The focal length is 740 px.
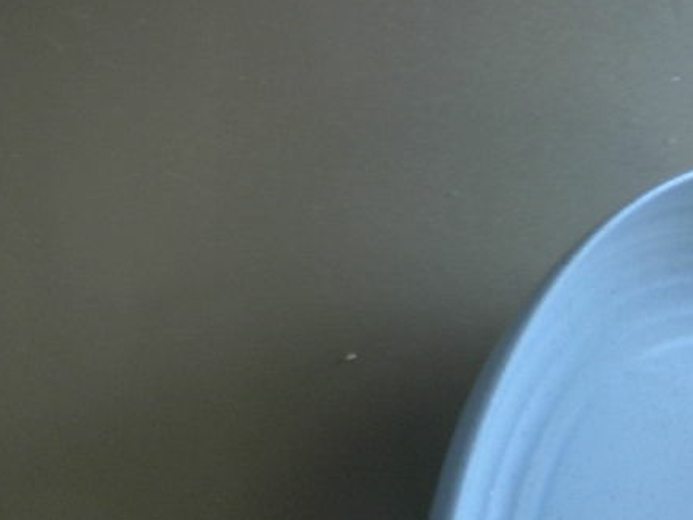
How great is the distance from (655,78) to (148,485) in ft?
0.671

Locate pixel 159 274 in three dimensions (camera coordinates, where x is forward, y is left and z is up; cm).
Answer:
(19.5, 4.9, -0.4)

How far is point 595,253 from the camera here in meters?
0.183

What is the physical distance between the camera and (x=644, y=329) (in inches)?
7.90

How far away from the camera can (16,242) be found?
0.185m

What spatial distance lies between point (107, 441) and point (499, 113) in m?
0.147

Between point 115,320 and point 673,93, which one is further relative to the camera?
point 673,93

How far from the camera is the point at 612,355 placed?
0.197 meters

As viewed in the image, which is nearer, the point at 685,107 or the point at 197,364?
the point at 197,364

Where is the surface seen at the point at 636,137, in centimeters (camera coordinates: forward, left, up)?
(24.5, -9.7, 4.1)

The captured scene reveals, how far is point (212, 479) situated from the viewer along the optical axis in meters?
0.195

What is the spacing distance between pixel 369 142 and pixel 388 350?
0.061 metres

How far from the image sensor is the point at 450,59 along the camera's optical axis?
225 mm

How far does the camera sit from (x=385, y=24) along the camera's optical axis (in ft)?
0.719

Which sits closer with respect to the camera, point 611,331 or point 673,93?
point 611,331

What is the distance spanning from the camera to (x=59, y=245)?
18.8 cm

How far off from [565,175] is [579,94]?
2.8 centimetres

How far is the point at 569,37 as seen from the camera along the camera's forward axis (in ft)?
0.784

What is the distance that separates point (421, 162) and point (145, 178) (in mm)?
79

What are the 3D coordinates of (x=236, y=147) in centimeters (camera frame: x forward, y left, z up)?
(20.3, 3.0, 3.1)

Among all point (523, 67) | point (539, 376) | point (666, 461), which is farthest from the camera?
point (523, 67)

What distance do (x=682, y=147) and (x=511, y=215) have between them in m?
0.072

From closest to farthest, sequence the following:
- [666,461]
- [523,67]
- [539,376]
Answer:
[539,376], [666,461], [523,67]
